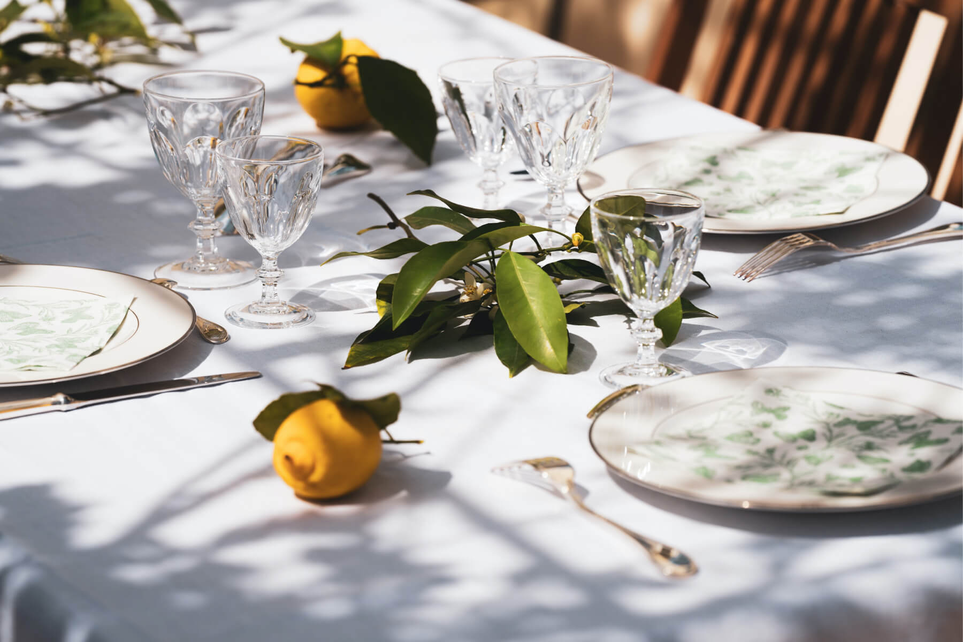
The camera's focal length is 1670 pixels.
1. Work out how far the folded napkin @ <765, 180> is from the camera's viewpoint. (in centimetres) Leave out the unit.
131.0
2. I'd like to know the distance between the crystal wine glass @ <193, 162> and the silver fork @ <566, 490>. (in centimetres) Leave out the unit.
41.0
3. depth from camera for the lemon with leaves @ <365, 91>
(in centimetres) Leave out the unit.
139.6
